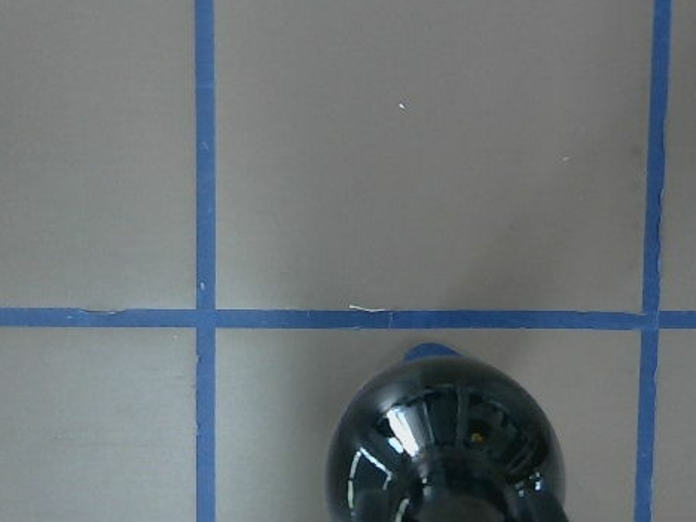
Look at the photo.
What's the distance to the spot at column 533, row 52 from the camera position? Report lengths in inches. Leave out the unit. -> 14.3
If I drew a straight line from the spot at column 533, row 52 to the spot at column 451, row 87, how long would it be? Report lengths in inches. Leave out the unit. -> 1.9
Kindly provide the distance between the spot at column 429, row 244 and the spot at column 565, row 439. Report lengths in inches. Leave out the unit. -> 5.2
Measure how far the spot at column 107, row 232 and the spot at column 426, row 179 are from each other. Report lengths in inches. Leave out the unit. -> 6.7
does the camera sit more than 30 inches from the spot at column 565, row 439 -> No.
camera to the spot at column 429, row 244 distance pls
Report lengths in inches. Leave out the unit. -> 14.5
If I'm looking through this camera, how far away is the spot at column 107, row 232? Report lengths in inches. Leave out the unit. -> 14.7
